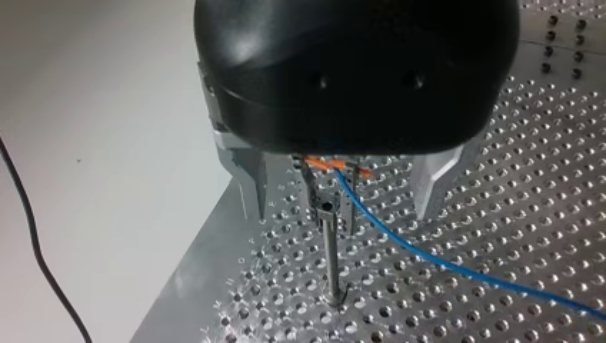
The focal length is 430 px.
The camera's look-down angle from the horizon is 52°.
